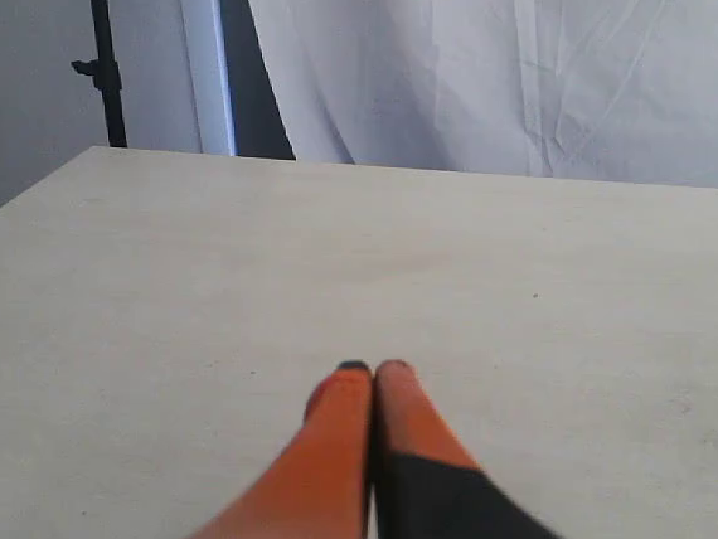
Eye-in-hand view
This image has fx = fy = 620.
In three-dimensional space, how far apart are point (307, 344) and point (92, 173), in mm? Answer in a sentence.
A string stretched from point (307, 344) to point (92, 173) would measure 361 millimetres.
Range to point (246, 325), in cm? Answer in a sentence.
The distance from the camera to point (246, 325) is 43.7 centimetres.
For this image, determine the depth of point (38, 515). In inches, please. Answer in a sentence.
Measured from the camera, point (38, 515) is 12.4 inches away.
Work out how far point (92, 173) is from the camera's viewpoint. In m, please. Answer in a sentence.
The camera is separated from point (92, 173) by 0.645 metres.
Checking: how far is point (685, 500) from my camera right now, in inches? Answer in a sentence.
From the viewpoint of this photo, point (685, 500) is 12.7 inches away.
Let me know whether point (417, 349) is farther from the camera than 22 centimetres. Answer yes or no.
Yes
